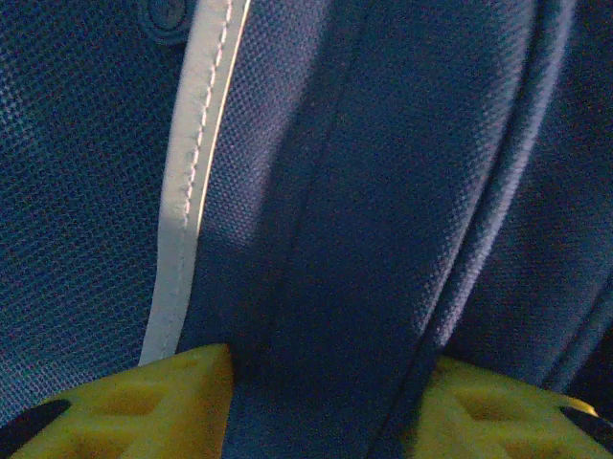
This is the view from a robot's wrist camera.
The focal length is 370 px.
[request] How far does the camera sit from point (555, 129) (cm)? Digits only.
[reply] 7.3
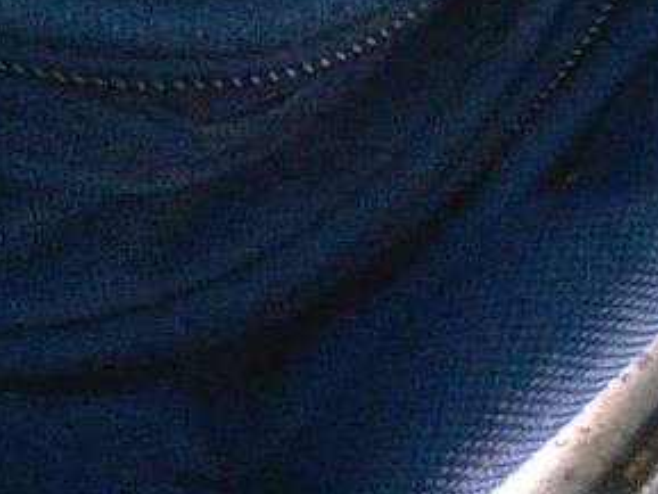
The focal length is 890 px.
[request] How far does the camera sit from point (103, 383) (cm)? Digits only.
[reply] 10.7
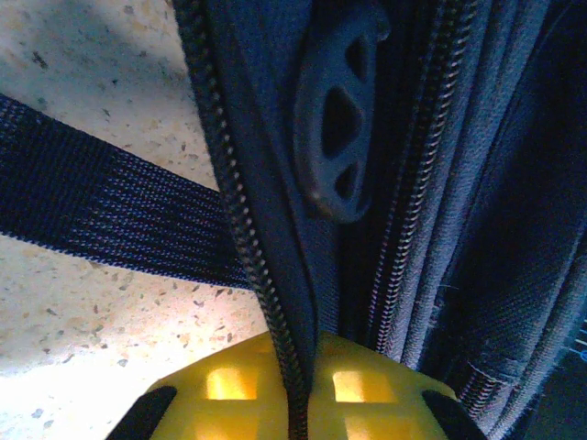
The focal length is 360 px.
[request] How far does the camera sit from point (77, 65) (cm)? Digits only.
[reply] 7.1
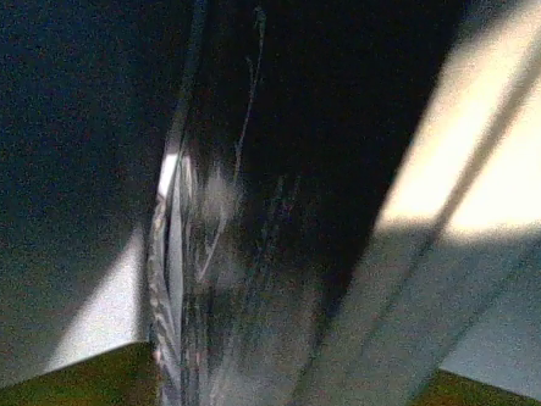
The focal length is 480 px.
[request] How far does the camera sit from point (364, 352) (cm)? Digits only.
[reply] 6.2
